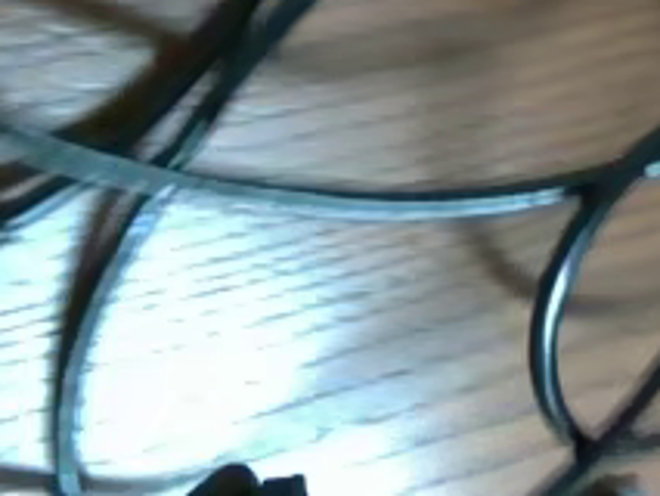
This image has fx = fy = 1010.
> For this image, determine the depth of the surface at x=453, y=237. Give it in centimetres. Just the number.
18.6
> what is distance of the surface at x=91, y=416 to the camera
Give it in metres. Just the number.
0.177
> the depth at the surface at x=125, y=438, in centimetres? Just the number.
18.1
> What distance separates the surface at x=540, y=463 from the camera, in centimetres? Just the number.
21.4
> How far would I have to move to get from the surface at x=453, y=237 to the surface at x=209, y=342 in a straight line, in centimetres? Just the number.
4.7
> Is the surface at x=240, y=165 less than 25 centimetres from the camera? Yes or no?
yes
